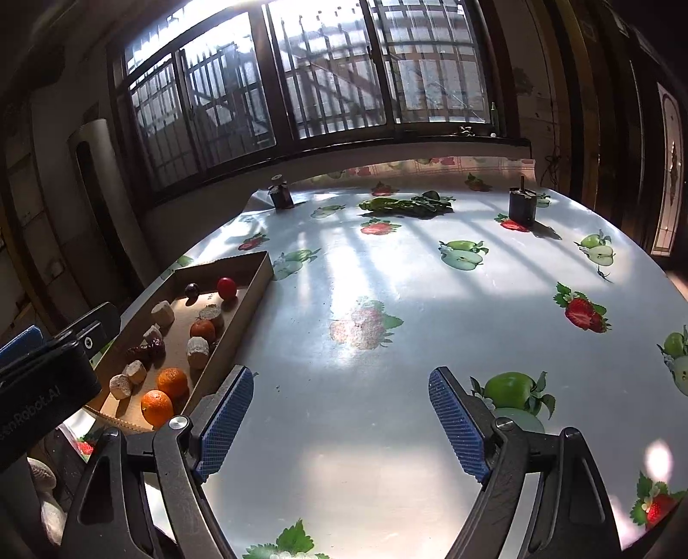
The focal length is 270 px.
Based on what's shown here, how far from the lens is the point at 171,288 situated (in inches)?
15.74

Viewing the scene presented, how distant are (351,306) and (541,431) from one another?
0.229 meters

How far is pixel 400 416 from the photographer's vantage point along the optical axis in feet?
0.582

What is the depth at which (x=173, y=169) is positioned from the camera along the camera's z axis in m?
1.521

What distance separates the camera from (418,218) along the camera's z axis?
47.3cm

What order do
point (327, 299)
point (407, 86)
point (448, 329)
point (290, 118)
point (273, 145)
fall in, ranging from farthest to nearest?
1. point (273, 145)
2. point (290, 118)
3. point (407, 86)
4. point (327, 299)
5. point (448, 329)

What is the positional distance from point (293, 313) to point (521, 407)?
0.253 meters

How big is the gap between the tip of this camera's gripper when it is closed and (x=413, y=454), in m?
0.088

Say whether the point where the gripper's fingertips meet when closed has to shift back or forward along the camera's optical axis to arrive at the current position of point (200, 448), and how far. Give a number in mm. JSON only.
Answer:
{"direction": "back", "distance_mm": 66}

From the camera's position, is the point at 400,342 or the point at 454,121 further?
the point at 454,121

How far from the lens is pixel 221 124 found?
131.0cm

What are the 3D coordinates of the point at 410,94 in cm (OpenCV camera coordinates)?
(37.1, -107.2, 105.7)

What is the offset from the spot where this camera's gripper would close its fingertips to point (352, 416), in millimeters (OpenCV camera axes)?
(8, 54, 56)

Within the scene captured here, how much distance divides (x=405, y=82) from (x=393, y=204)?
3.591 ft

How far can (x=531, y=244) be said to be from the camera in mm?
334

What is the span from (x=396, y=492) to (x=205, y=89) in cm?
199.4

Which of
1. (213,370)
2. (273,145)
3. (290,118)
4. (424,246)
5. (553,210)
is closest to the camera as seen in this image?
(213,370)

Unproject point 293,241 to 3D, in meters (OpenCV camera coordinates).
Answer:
(-0.089, -0.107, 0.490)

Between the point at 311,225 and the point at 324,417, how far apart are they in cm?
42.6

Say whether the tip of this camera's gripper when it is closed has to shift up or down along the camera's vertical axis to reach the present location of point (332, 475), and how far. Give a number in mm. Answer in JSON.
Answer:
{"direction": "down", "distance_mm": 84}

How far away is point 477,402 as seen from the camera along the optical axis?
0.081m

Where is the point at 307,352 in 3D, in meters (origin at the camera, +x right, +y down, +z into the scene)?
(-0.031, 0.054, 0.250)

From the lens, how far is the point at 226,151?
1436 mm

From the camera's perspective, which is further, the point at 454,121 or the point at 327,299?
the point at 454,121

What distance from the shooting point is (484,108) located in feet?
3.288

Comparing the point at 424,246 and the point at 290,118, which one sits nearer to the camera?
the point at 424,246

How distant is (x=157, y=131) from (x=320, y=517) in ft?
7.389
